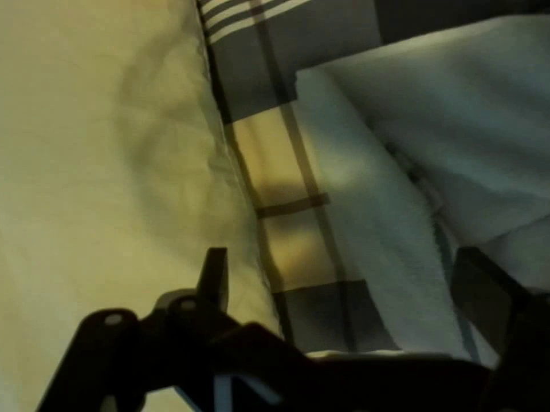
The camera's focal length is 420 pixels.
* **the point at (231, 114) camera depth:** 32.0 cm
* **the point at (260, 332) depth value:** 9.5 cm
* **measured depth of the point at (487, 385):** 8.3 cm
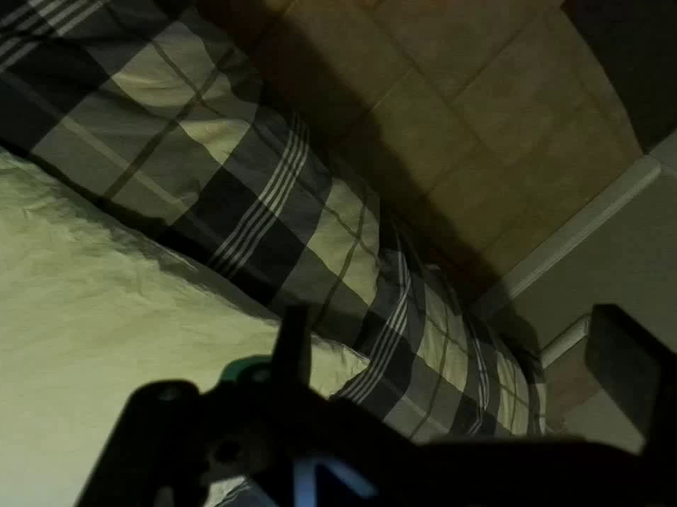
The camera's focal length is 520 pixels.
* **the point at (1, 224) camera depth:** 48.9 cm
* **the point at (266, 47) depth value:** 109.8 cm
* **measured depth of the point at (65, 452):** 58.9 cm
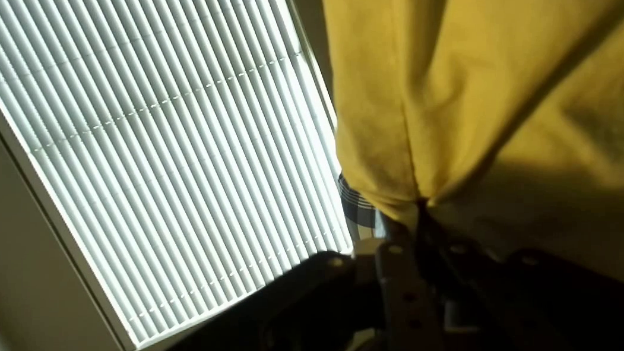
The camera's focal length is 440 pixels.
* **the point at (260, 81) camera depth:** 170.9 cm
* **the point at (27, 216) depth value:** 160.2 cm
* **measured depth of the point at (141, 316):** 183.2 cm
